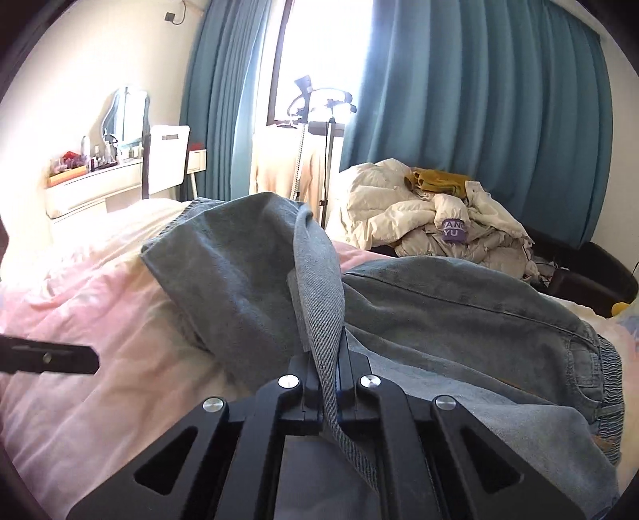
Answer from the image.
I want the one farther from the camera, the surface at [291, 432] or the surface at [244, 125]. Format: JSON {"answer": "surface at [244, 125]"}
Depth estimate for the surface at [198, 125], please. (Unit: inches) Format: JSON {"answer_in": 55.6}
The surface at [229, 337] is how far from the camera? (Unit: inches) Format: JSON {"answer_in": 7.3}
